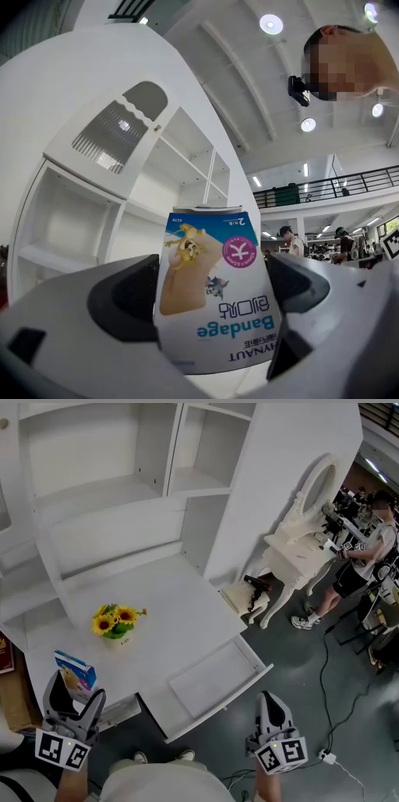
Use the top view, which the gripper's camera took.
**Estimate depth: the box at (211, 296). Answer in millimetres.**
71mm.

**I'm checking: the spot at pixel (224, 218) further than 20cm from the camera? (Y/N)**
N.

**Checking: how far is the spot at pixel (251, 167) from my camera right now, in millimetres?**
5153mm.

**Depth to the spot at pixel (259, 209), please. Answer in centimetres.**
408.5cm.

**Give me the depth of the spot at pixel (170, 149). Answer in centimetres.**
55.6cm.

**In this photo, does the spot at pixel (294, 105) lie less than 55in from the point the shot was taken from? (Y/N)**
N.

